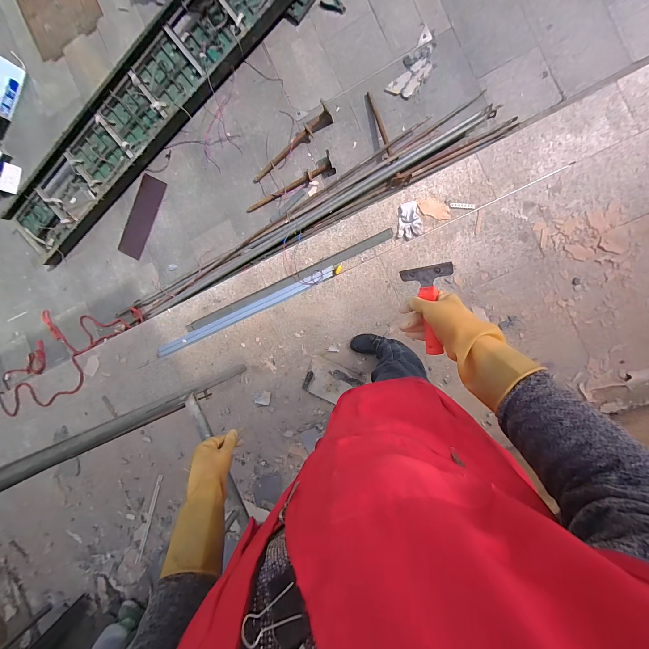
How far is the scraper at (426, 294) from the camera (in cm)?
46.9
